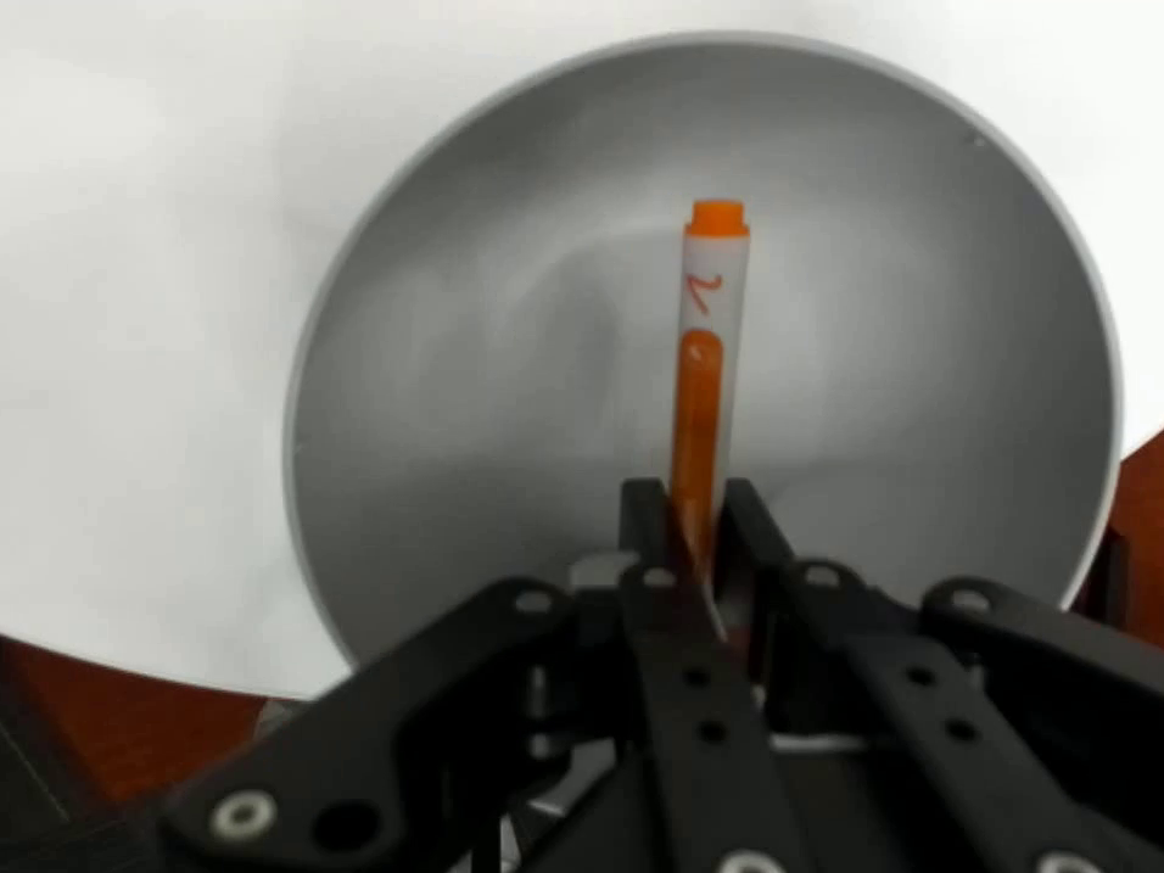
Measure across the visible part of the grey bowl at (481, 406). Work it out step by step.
Real size ~ 15.7 cm
Opposite edges: (299, 366), (1102, 302)
Apparent size = sqrt((1102 - 299)**2 + (366 - 302)**2) = 806 px
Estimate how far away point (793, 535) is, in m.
0.227
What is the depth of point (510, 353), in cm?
22.2
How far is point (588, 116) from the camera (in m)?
0.187
